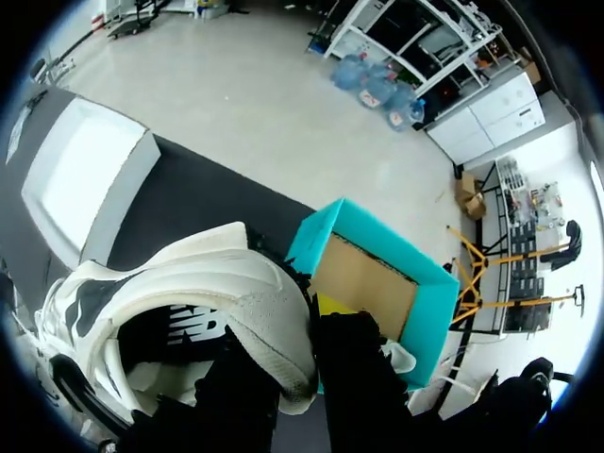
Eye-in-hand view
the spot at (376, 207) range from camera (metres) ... 1.55
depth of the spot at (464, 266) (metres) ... 1.97
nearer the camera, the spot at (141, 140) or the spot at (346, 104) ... spot at (141, 140)
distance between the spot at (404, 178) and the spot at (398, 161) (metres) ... 0.19
